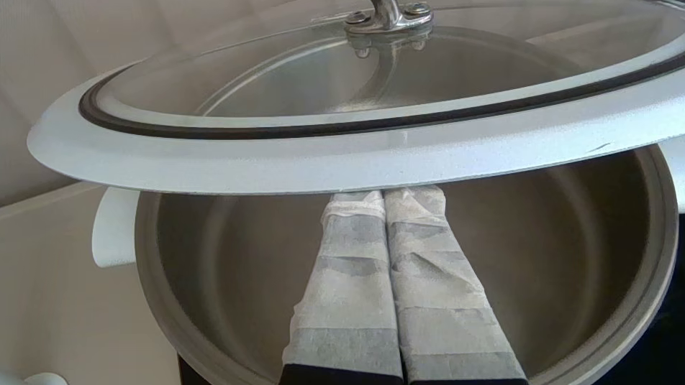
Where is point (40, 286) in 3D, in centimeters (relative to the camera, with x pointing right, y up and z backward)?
(-26.6, -8.3, -41.1)

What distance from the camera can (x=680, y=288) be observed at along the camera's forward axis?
0.357 m

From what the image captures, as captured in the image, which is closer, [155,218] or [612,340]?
[612,340]

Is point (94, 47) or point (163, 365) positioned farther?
point (94, 47)

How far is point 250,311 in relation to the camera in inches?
13.68

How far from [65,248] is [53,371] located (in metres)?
0.120

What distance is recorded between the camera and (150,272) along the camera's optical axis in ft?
0.884

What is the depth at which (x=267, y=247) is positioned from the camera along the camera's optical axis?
38.7cm

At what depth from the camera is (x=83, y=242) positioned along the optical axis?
1.425 feet

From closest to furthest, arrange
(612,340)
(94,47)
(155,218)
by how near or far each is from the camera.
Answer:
1. (612,340)
2. (155,218)
3. (94,47)

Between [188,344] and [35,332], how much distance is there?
0.737ft

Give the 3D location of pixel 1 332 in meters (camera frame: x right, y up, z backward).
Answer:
(-0.282, -0.116, -0.385)

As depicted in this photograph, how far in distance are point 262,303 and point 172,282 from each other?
0.301 ft

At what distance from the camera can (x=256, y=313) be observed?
1.140 ft

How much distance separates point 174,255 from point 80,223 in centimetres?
19.9

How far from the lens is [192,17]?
0.441m

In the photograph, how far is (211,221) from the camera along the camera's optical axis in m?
0.373

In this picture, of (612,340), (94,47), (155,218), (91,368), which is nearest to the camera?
(612,340)

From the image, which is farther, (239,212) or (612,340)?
(239,212)

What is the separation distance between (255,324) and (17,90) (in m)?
0.308

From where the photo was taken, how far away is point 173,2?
0.430 metres

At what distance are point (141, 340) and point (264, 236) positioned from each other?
0.407 feet

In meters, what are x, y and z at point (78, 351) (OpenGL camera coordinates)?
(-0.207, -0.124, -0.365)
